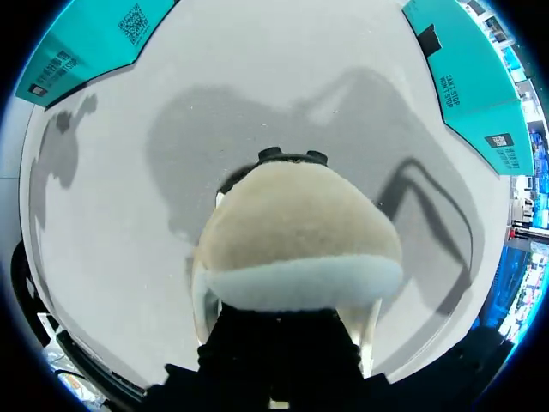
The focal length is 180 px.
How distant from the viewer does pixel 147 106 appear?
0.404 feet

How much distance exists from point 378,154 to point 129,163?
23.1 cm

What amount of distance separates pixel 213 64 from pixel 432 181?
10.33 inches

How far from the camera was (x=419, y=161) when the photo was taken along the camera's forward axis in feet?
0.497

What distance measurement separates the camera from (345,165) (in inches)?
5.62

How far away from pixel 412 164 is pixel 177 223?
229 mm

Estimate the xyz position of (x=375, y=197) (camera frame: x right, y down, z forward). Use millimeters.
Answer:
(86, 0, 147)

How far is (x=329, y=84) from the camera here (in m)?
0.139

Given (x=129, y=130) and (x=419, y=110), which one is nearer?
(x=129, y=130)

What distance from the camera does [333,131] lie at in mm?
141

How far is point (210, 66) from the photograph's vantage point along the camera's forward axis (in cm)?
12.7

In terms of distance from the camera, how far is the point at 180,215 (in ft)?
0.434

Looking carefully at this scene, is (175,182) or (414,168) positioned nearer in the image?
(175,182)

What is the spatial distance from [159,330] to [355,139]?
0.943ft

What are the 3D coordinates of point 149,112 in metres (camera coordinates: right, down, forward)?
(-0.120, -0.079, 0.124)

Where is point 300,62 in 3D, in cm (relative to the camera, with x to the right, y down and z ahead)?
(2.0, -12.7, 13.5)

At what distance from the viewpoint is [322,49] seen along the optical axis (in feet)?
0.446

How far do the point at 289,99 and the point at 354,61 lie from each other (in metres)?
0.095

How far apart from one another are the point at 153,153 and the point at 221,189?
0.072 meters

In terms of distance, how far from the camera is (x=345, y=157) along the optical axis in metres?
0.143
